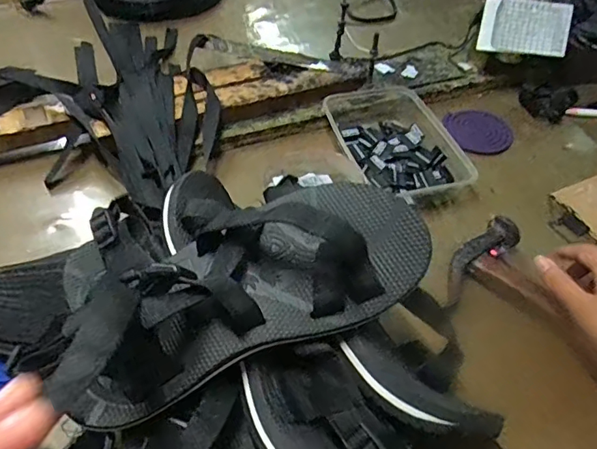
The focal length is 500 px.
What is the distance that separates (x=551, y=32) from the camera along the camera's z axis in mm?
630

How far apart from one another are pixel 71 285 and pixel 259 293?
6.26 inches

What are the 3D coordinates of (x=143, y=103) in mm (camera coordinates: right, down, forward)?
(-162, -127, 524)

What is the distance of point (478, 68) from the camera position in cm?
68.2

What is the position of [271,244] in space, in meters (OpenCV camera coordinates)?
(-0.018, 0.013, 0.325)

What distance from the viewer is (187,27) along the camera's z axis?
30.00 inches

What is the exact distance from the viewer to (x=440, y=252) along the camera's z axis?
1.652 ft

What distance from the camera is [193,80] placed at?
0.562m

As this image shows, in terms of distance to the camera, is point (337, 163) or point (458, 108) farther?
point (458, 108)

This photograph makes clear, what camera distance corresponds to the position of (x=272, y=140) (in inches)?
22.82

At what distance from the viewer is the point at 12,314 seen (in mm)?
362

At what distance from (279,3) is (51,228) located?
1.739 feet

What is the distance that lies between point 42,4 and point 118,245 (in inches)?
23.33

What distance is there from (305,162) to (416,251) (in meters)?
0.254

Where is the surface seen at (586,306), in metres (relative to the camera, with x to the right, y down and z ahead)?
(0.217, 0.062, 0.377)

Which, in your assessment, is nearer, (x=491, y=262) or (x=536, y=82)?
(x=491, y=262)

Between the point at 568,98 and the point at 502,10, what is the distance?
14.4 centimetres

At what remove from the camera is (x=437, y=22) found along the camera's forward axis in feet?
2.681

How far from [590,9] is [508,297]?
63.8cm

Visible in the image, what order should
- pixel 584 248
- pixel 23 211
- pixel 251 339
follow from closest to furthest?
pixel 251 339
pixel 584 248
pixel 23 211

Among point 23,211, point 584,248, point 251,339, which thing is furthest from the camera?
point 23,211

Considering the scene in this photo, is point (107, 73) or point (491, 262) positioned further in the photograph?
point (107, 73)

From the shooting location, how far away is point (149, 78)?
55.0cm
